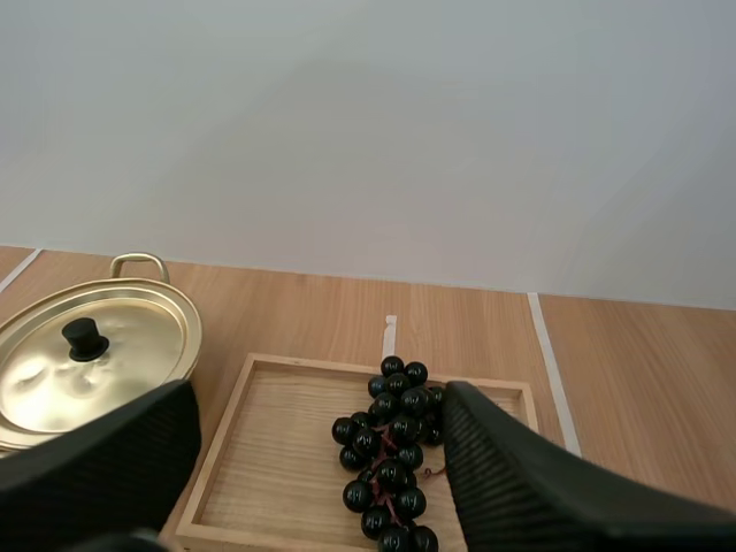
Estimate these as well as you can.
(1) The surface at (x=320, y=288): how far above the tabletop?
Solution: Its height is 0.0 cm.
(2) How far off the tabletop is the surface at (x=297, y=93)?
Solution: It's 21.2 cm up.
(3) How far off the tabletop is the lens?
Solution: It's 35.2 cm up.
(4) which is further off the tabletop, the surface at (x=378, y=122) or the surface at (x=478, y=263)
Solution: The surface at (x=378, y=122) is higher.
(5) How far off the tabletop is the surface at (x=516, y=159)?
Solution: Its height is 16.4 cm.
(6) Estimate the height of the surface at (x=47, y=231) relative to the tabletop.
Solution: It's 3.1 cm up.
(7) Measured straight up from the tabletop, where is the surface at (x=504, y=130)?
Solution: Its height is 19.0 cm.
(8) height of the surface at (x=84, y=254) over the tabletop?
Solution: Its height is 0.0 cm.
